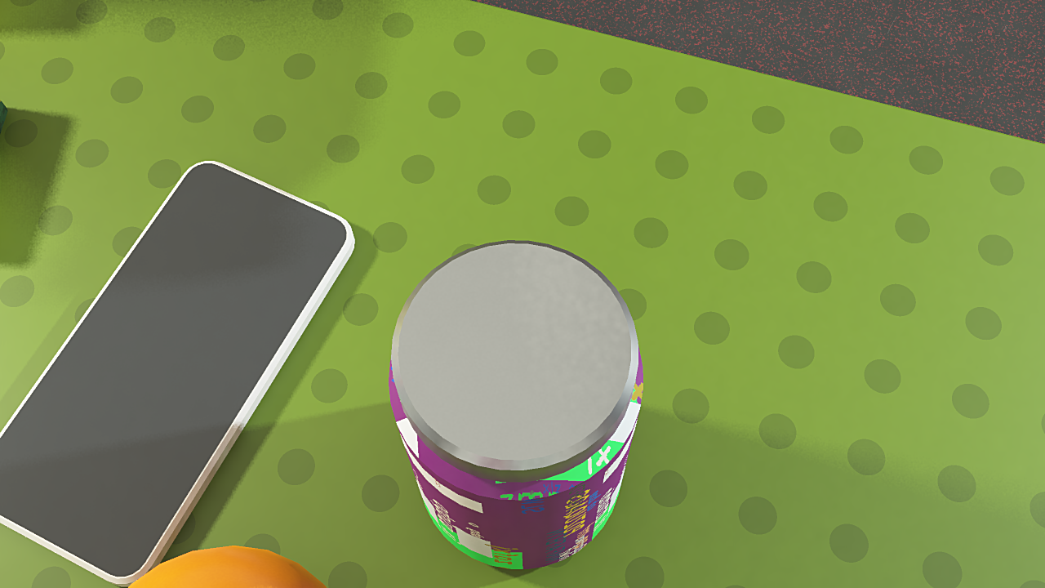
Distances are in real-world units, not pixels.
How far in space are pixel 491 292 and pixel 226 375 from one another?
146 mm

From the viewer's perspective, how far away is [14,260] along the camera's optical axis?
43.6cm

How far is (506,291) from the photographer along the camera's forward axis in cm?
30.1

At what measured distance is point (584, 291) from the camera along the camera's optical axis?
0.301 metres

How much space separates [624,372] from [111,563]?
19.6cm

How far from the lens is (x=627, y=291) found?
427 mm

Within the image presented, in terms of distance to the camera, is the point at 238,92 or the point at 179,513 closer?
the point at 179,513

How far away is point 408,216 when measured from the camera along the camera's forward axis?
0.442 meters

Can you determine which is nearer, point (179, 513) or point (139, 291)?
point (179, 513)

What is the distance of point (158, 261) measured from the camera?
0.425 m

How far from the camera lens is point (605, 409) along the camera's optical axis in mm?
287

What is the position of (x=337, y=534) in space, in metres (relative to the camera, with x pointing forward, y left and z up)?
(0.391, 0.062, -0.081)

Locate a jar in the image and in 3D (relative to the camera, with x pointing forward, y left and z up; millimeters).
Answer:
(517, 399), at (289, 1, -26)

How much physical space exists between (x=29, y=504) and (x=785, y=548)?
0.832 feet

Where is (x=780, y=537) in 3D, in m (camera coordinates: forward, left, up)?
(0.389, -0.087, -0.082)

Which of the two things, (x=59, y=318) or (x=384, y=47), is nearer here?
(x=59, y=318)

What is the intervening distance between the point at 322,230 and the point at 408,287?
3.8 centimetres

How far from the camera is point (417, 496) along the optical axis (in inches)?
15.61
